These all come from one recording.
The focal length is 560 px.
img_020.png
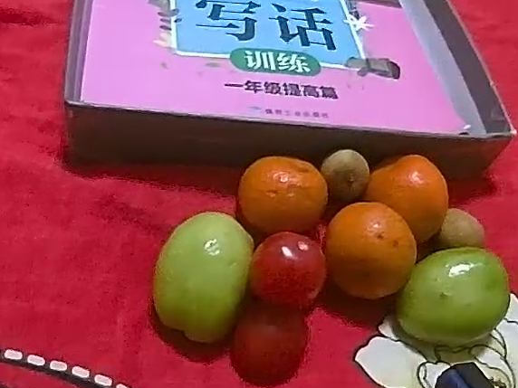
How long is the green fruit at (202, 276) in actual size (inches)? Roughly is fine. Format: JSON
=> {"answer_in": 2}
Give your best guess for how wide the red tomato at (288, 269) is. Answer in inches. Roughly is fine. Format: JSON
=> {"answer_in": 1}
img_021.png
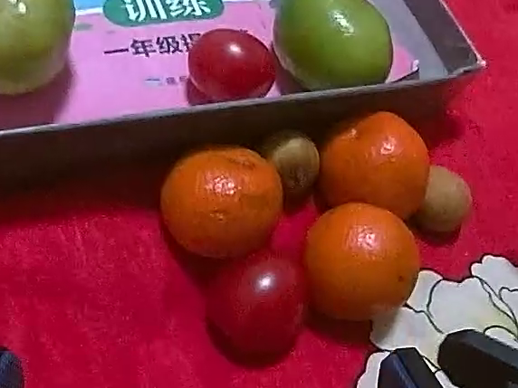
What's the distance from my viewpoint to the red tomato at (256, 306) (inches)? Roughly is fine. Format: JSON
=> {"answer_in": 7}
